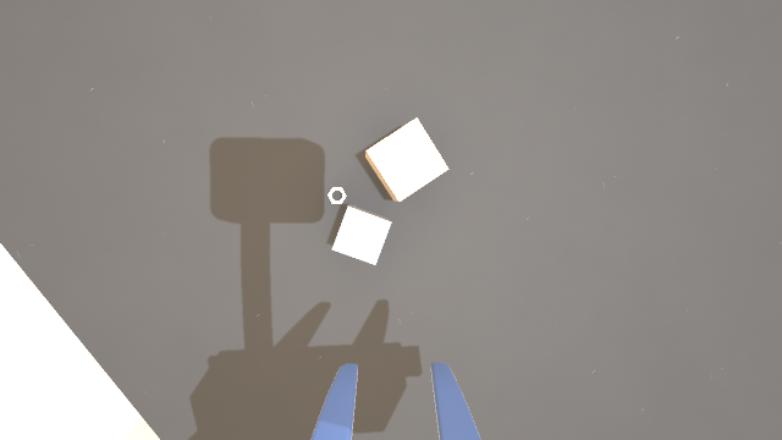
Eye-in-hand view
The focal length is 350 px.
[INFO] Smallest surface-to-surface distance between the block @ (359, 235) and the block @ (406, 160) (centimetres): 1.2 centimetres
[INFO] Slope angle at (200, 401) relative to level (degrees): 0 deg
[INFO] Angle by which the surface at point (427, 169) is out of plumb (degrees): 90 deg
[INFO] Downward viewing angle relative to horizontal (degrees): 83 deg
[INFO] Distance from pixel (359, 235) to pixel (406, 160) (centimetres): 4.7 centimetres
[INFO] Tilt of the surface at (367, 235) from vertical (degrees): 90 deg
